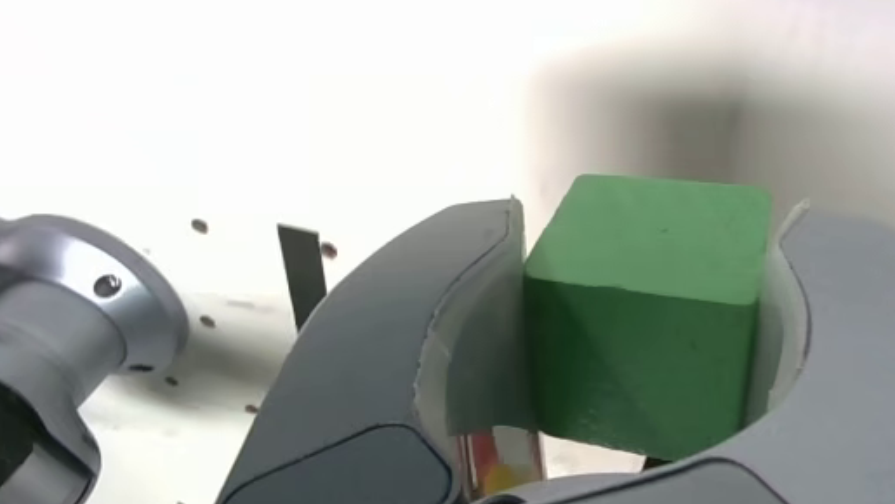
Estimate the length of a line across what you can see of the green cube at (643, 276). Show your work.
Physical size ≈ 5.3 cm
Edge pixels: (619, 449), (657, 179)
Size in the image = √((657 - 619)² + (449 - 179)²) = 273 px
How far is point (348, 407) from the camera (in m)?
0.078
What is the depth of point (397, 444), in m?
0.073
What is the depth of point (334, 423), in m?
0.076
